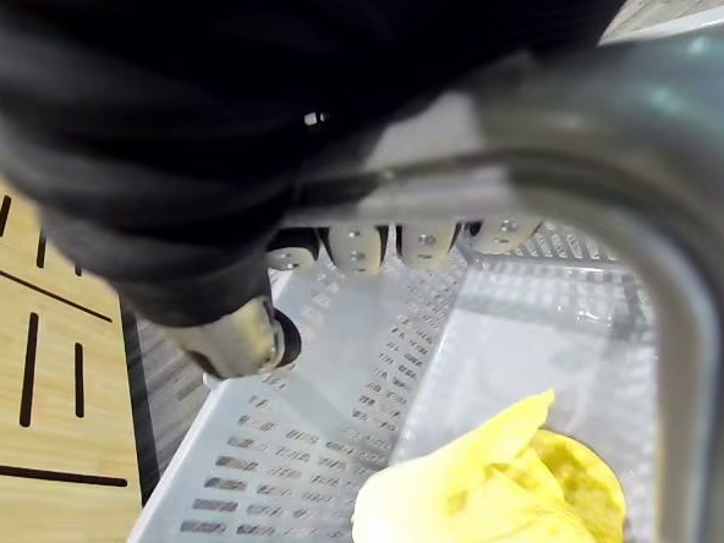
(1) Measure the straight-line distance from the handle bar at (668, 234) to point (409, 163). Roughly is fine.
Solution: ~38 mm
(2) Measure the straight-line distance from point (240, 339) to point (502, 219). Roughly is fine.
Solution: ~68 mm
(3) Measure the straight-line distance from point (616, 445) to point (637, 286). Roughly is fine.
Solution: ~117 mm
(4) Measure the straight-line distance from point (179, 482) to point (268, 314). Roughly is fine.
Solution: ~151 mm
